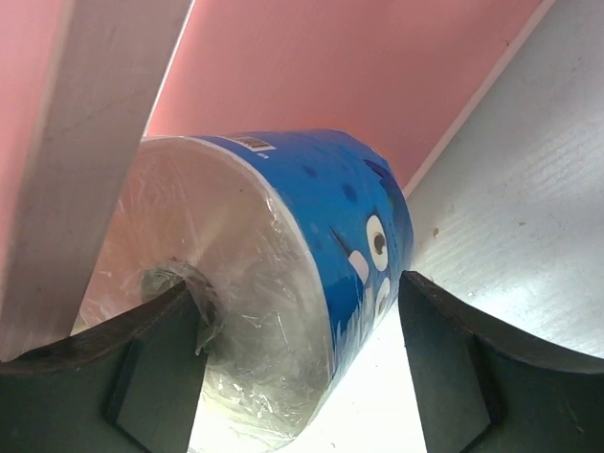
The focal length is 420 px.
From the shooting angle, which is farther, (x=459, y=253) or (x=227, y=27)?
(x=227, y=27)

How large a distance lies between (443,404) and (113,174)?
0.303ft

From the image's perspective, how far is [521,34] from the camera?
0.549 feet

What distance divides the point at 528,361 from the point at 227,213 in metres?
0.078

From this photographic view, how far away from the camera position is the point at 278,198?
0.109m

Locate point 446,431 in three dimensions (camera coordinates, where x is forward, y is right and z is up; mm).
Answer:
(96, 34, -48)

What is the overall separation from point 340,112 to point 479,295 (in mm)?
119

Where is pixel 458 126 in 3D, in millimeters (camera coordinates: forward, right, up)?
(197, 76, 48)

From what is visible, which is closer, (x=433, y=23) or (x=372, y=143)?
(x=433, y=23)

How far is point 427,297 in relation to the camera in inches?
4.45

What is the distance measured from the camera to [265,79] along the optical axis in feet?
0.787

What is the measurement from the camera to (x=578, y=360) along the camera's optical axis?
0.068 meters

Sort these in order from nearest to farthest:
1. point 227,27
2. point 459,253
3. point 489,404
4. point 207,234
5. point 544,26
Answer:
point 489,404 < point 207,234 < point 544,26 < point 459,253 < point 227,27

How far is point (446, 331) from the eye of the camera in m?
0.096

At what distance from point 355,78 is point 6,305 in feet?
0.572

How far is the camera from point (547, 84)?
0.183m

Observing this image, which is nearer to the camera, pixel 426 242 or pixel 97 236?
pixel 97 236

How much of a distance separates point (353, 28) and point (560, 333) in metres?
0.179

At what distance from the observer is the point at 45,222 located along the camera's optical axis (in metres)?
0.084

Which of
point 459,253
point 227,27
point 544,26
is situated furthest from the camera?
point 227,27

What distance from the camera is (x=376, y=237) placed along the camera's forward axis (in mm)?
145

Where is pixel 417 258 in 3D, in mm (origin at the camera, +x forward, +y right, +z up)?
(228, 64, -18)

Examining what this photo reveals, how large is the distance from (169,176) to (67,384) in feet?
0.226
